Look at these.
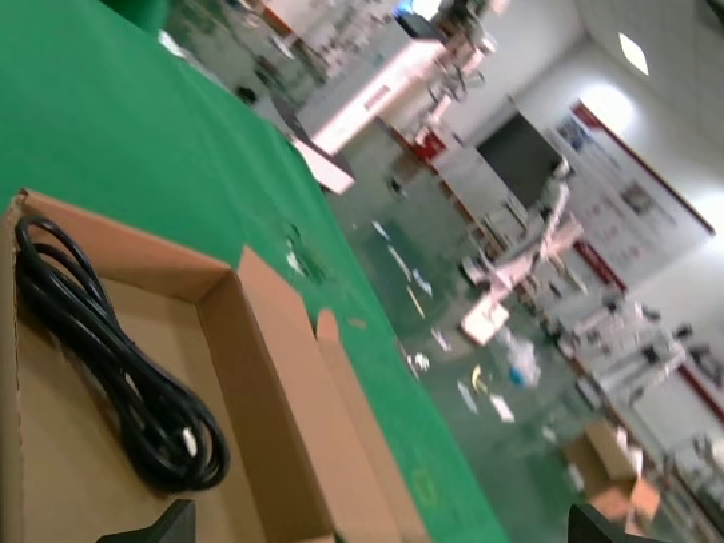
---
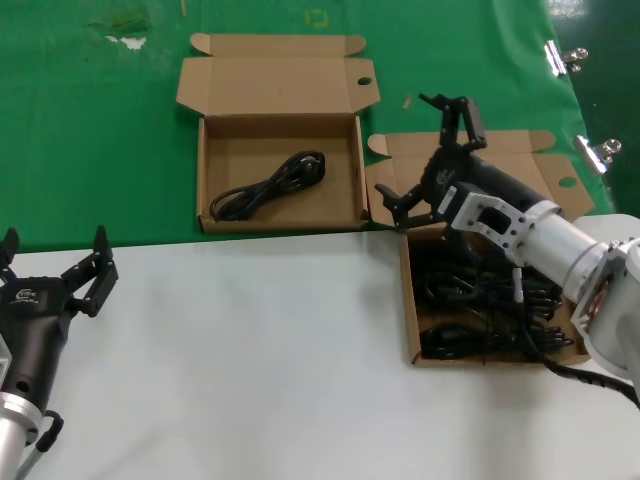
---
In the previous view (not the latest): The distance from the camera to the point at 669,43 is 18.7 ft.
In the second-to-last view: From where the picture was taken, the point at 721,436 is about 18.8 ft away.
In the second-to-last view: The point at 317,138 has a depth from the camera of 10.2 ft.
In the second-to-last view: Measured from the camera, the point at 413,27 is 9.8 ft away.
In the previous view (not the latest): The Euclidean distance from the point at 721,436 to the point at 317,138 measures 18.5 ft.
